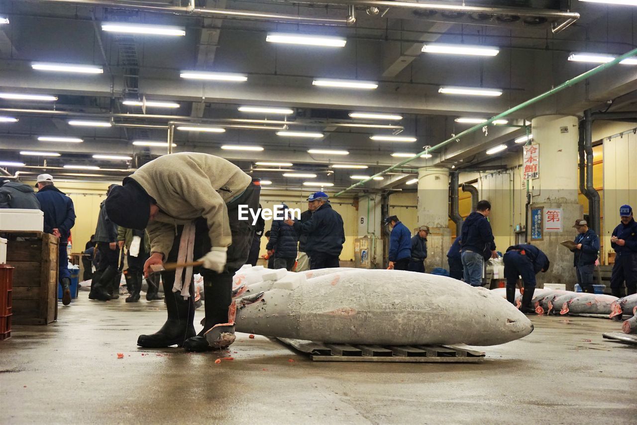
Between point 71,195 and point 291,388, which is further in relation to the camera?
point 71,195

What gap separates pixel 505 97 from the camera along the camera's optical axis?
19.2m

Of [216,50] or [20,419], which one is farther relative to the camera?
[216,50]

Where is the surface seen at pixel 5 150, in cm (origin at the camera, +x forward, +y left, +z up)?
(2598, 1222, 241)

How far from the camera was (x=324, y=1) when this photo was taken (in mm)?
11797

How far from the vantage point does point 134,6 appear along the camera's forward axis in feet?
38.7

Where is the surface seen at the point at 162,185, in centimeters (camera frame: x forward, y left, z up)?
(404, 95, 16)

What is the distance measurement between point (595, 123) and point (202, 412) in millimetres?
21060

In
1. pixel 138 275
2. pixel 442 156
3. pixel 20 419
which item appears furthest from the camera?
pixel 442 156

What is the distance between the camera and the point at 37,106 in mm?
20844

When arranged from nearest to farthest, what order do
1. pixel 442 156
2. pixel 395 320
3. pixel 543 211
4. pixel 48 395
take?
pixel 48 395
pixel 395 320
pixel 543 211
pixel 442 156

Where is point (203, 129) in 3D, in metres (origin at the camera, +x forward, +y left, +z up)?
(21.34, 3.68, 2.65)

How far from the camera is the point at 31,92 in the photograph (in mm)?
17734

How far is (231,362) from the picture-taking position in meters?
3.75

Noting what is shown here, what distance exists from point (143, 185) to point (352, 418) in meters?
2.25

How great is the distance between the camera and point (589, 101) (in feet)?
53.4

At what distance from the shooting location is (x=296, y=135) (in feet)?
74.6

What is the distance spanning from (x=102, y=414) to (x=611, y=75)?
15516 mm

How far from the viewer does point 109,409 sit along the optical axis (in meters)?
2.37

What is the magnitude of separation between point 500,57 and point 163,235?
51.5 feet

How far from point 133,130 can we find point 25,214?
61.4 ft

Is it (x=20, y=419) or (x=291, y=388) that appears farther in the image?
(x=291, y=388)

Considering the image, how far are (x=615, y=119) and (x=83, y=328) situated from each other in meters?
17.0
